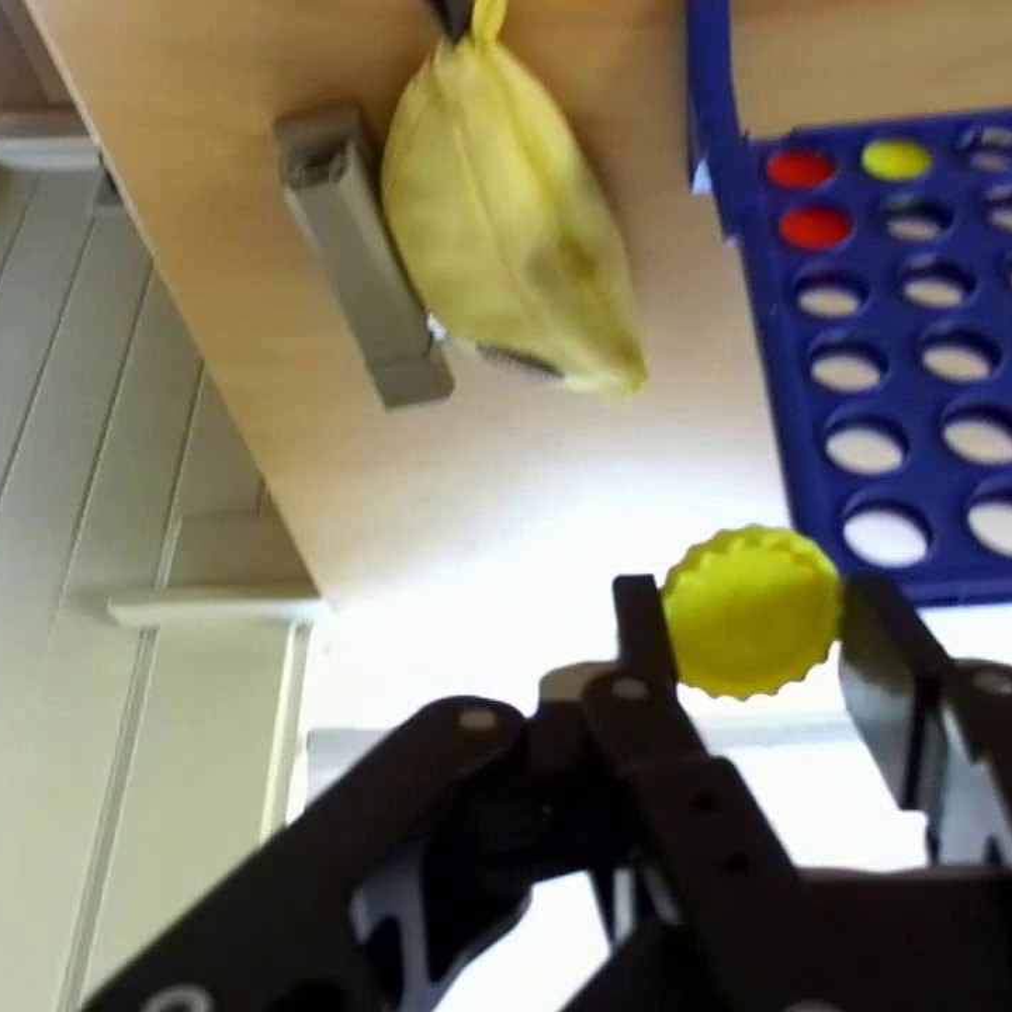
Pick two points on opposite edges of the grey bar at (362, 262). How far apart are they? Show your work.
Real span ≈ 13.3 cm
Endpoints: (307, 112), (415, 405)
Span in pixels = sqrt((415 - 307)^2 + (405 - 112)^2) = 312 px
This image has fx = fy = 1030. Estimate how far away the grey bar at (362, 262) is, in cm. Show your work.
Depth = focal length * real span / span in pixels = 1030 * 13.3 / 312 = 43.9 cm
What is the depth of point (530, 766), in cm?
11.9
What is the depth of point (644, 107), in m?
0.433
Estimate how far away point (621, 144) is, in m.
0.447
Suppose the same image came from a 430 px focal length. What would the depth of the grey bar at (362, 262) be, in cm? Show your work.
Depth = focal length * real span / span in pixels = 430 * 13.3 / 312 = 18.3 cm
